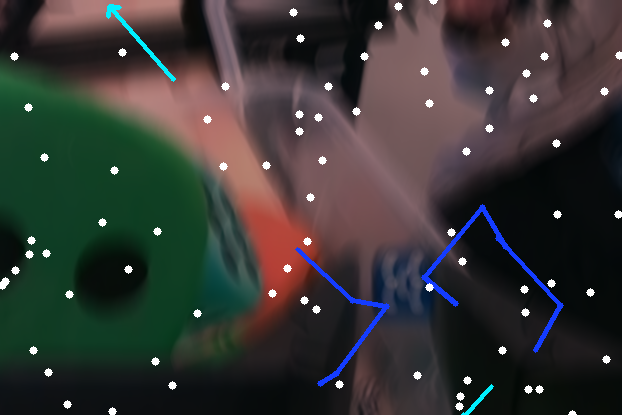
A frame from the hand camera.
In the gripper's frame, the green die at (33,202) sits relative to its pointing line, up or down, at two centimetres up.
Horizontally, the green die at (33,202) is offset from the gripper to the left.
